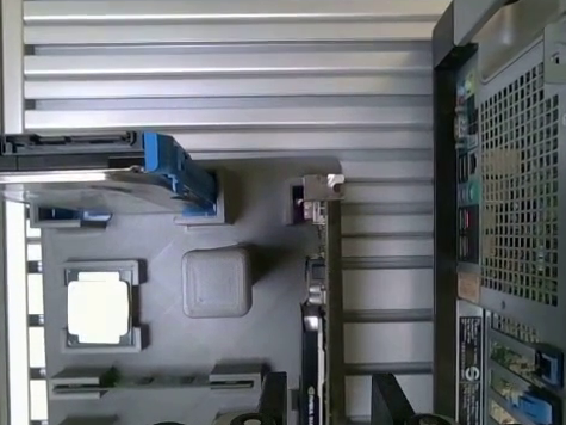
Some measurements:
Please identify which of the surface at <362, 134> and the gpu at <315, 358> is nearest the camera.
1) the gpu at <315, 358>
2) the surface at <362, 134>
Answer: 1
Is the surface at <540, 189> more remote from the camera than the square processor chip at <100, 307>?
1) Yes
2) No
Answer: 2
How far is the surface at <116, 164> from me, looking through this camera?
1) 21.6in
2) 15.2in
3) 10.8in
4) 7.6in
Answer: 4
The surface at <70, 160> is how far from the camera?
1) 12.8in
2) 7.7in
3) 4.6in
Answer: 2
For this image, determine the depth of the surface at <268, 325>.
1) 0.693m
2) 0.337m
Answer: 2
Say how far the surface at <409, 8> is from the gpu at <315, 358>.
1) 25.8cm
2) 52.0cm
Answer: 1
